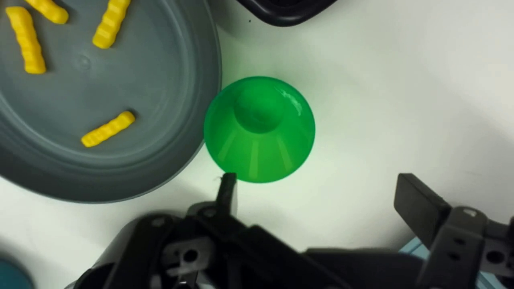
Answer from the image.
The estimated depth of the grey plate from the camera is 270 mm.
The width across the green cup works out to 82 mm.
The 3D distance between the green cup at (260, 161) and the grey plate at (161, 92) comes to 116 mm.
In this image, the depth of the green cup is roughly 231 mm.
